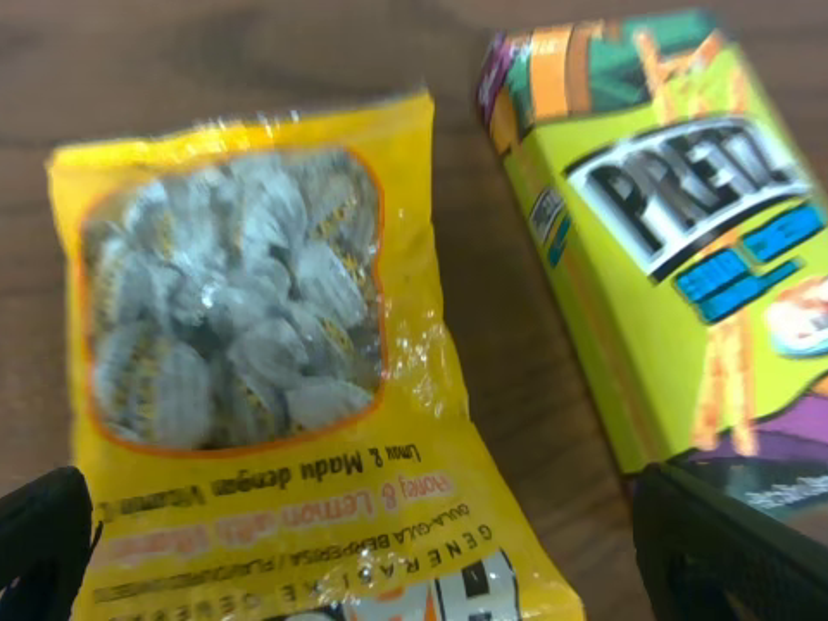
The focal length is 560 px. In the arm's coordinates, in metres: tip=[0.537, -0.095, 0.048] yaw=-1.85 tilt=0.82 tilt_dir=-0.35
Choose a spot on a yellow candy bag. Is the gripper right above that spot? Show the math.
Yellow candy bag: at (282, 394)
Where the gripper would land: (334, 522)
Error right in the image ≈ -0.014 m
Error up in the image ≈ 0.027 m
Image right, in the arm's axes = (cos(yaw), sin(yaw)) = (cos(-1.85), sin(-1.85)) = (-0.276, -0.961)
Image up, in the arm's axes = (-sin(yaw), cos(yaw)) = (0.961, -0.276)
Move = error right * image right + error up * image up = -0.014 * (-0.276, -0.961) + 0.027 * (0.961, -0.276) = (0.030, 0.006) m
Goal = tip + move = (0.537, -0.095) + (0.030, 0.006) = (0.567, -0.089) m
Distance to move = sqrt(0.030^2 + 0.006^2) = 0.031 m
Lined up (within 0.02 m)? 0.031 >= 0.02, so no
